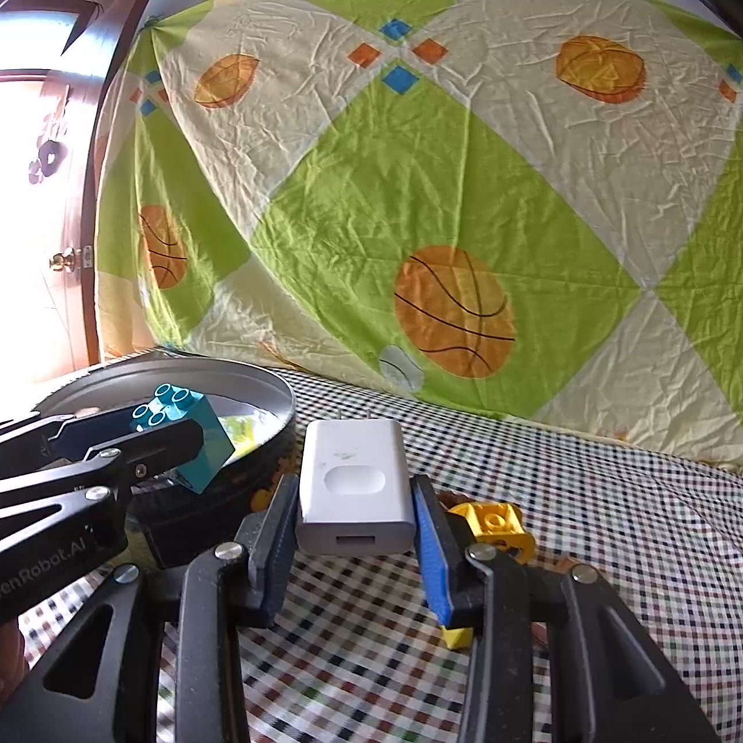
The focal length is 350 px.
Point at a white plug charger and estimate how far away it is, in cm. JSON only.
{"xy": [356, 499], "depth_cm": 10.5}
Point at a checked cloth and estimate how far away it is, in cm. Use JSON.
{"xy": [372, 630], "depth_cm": 16.6}
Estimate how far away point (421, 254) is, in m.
0.388
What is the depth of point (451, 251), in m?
0.373
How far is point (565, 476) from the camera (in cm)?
31.6
